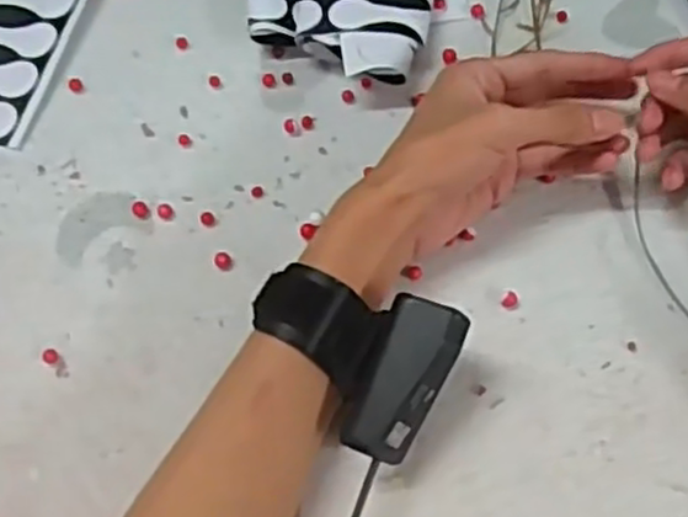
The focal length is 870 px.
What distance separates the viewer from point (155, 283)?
454 mm

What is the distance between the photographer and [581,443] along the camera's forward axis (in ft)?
1.301

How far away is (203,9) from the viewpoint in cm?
53.4

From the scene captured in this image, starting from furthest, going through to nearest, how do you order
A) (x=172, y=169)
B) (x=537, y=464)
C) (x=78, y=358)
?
(x=172, y=169), (x=78, y=358), (x=537, y=464)

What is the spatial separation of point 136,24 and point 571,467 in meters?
0.355

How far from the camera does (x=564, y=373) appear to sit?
414 mm

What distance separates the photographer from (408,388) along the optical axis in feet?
1.204

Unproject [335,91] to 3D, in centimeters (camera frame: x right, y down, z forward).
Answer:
(-0.4, -9.5, 50.0)

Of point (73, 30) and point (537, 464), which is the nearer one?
point (537, 464)

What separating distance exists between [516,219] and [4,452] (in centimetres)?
27.4

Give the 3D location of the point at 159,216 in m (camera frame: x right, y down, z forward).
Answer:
(-0.096, -0.022, 0.469)

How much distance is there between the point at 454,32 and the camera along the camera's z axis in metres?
0.512

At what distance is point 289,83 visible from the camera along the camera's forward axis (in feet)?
1.659

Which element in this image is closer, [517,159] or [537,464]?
[537,464]

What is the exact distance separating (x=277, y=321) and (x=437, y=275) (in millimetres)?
98

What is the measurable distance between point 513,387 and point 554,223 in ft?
0.312

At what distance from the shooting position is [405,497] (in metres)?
0.393

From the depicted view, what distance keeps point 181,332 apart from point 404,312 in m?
0.124

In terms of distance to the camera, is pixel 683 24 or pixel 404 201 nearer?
pixel 404 201

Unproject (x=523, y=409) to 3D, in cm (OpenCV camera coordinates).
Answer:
(8.5, 7.1, 40.7)

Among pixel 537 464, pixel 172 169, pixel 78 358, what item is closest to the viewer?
pixel 537 464

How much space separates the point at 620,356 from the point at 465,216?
0.343 ft

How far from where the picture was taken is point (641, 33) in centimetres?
51.6
